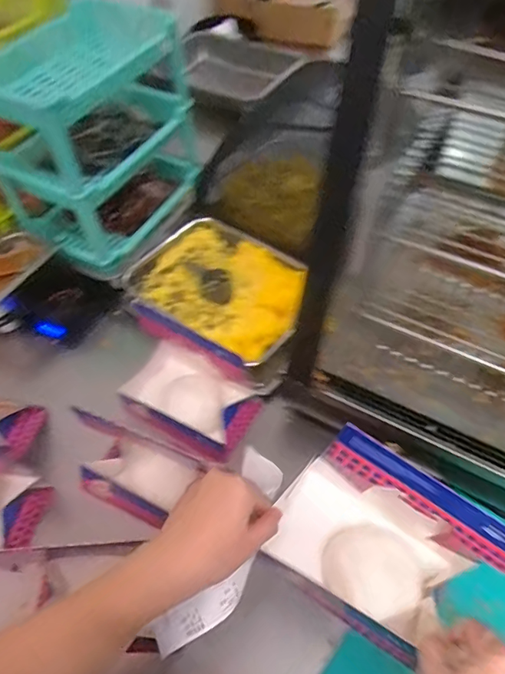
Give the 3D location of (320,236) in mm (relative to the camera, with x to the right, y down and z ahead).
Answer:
(67, -99, 483)

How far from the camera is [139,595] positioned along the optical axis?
38.1 cm

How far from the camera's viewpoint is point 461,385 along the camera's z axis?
0.60 meters

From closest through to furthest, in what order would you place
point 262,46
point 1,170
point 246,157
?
point 1,170 < point 246,157 < point 262,46

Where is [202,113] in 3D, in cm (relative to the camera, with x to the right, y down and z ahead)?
(-9.1, -41.3, 91.0)

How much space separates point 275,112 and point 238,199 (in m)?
0.21

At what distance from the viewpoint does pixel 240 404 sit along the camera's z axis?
27.92 inches

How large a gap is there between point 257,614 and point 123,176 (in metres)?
0.69

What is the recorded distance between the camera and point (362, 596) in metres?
0.45

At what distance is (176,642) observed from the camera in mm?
416

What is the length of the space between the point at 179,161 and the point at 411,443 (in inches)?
26.14

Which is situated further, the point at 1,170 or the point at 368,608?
the point at 1,170

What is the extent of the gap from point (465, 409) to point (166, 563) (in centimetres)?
37.9

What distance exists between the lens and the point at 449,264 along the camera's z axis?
0.72 meters

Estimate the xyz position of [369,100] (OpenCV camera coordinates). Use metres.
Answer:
(0.096, -0.195, 0.405)

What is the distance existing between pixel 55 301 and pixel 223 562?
23.09 inches

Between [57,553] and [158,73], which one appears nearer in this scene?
[57,553]

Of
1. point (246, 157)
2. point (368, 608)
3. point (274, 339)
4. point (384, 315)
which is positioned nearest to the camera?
point (368, 608)

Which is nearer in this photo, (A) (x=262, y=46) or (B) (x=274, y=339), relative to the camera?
(B) (x=274, y=339)

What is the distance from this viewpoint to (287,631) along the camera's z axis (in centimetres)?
65.1

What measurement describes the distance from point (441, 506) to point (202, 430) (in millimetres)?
389

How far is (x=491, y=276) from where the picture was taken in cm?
70.1

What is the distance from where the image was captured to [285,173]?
3.372ft
